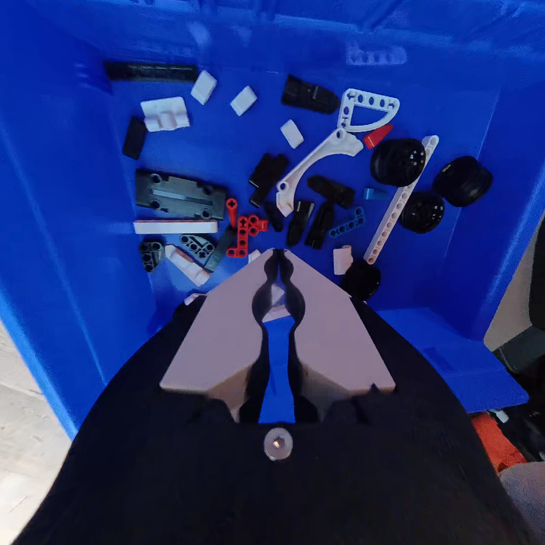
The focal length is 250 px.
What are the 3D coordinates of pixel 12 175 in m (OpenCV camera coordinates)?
(-0.091, -0.034, 0.090)

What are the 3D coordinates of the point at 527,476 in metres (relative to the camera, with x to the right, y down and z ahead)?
(0.209, 0.167, 0.194)

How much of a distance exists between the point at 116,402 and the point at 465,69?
228 mm

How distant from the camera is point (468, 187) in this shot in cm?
17.3

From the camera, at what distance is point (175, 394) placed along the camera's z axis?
0.208 ft

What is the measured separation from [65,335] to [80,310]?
0.042 feet

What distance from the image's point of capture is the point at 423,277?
233mm

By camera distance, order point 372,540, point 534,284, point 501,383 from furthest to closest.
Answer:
point 534,284 > point 501,383 > point 372,540

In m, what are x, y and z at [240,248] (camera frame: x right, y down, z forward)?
(-0.024, -0.018, 0.188)

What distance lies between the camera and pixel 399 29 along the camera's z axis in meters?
0.108

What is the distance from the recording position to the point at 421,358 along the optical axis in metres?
0.071

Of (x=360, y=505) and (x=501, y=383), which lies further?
(x=501, y=383)

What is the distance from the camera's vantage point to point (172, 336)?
0.262 feet

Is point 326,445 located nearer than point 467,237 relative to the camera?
Yes

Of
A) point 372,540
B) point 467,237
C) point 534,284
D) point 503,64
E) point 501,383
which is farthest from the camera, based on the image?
point 534,284

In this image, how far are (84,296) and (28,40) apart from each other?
10.2 cm

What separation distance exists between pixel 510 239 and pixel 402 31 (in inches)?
6.19

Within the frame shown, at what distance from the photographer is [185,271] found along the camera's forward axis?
19.3 cm

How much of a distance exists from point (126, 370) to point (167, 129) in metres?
0.144

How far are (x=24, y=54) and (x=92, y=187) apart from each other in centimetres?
5.1

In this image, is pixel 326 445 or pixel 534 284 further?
pixel 534 284

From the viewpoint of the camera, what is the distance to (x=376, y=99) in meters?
0.162

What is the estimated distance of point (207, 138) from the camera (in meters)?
0.161
